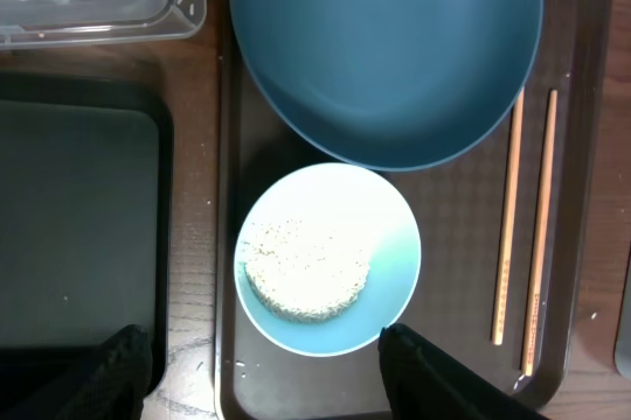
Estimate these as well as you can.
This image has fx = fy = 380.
- end effector move to the blue plate at (390, 76) (L/R, U/D, F/B): right: 9.3 cm, up: 3.9 cm, forward: 21.6 cm
- end effector move to the brown serving tray at (276, 384) (L/R, U/D, F/B): right: 1.1 cm, down: 16.8 cm, forward: 12.5 cm
- end effector move to the black tray at (29, 155) (L/R, U/D, F/B): left: 14.2 cm, up: 0.1 cm, forward: 15.1 cm
- remaining fingertip advance to the bowl at (333, 196): 16.2 cm
- TCP lateral offset to the bowl at (333, 196): right: 4.8 cm
